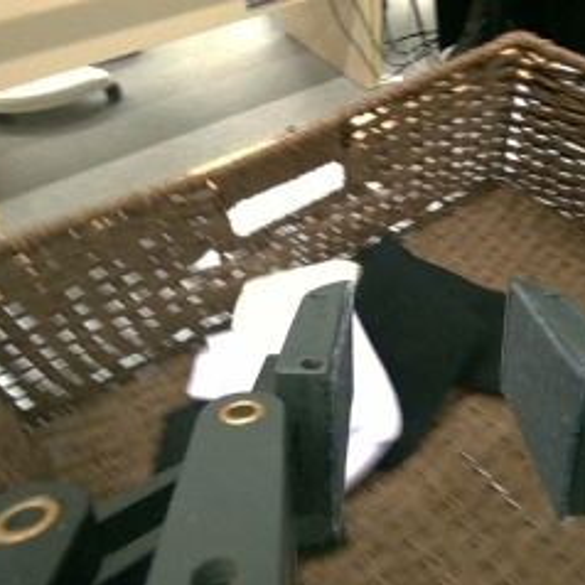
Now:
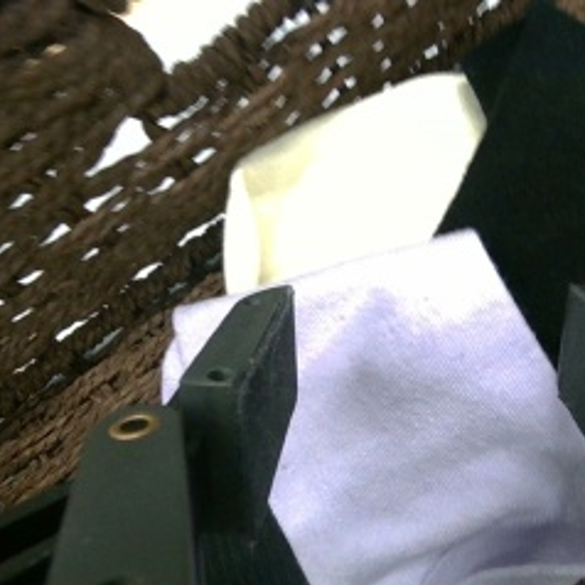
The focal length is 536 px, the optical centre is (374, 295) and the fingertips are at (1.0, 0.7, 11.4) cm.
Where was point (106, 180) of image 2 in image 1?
[195, 272]
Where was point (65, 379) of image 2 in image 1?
[114, 387]
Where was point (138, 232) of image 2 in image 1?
[194, 304]
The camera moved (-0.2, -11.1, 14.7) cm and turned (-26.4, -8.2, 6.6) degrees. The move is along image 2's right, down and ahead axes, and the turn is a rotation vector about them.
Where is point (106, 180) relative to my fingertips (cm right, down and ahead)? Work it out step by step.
Match in image 1: (195, 272)
Lens distortion: small
With the camera's turn undone = (195, 272) rotated by (26.4, 8.2, -6.6) degrees = (244, 26)
Shift in y = 26 - 180 = -154 px
Pixels from centre = 26 - 295 = -269 px
Depth = (focal length * move down - pixels from centre * move ahead) / shift = (536 * (-11.1) - (-269) * 14.7) / (-154) = (-5949.6 - (-3954.3)) / (-154) = -1995.3 / (-154) = 13.0 cm
Right of the camera = (x - centre x) * depth / focal length = (106 - 374) * 13.0 / 536 = -6.5 cm
Down from the camera = (y - centre y) * depth / focal length = (180 - 295) * 13.0 / 536 = -2.8 cm
Offset = (right, down, depth) - fingertips = (-6.5, -2.8, 13.0) - (1.0, 0.7, 11.4) = (-7.5, -3.5, 1.6) cm
Between the fingers? no
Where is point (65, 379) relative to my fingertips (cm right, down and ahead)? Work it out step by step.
Match in image 1: (114, 387)
Lens distortion: small
With the camera's turn undone = (114, 387) rotated by (26.4, 8.2, -6.6) degrees = (198, 161)
Shift in y = 161 - 379 = -218 px
Pixels from centre = 161 - 295 = -134 px
Depth = (focal length * move down - pixels from centre * move ahead) / shift = (536 * (-11.1) - (-134) * 14.7) / (-218) = (-5949.6 - (-1969.8)) / (-218) = -3979.8 / (-218) = 18.3 cm
Right of the camera ≈ -10.7 cm
Down from the camera ≈ 2.9 cm
Offset = (right, down, depth) - fingertips = (-10.7, 2.9, 18.3) - (1.0, 0.7, 11.4) = (-11.7, 2.2, 6.9) cm
Between the fingers? no
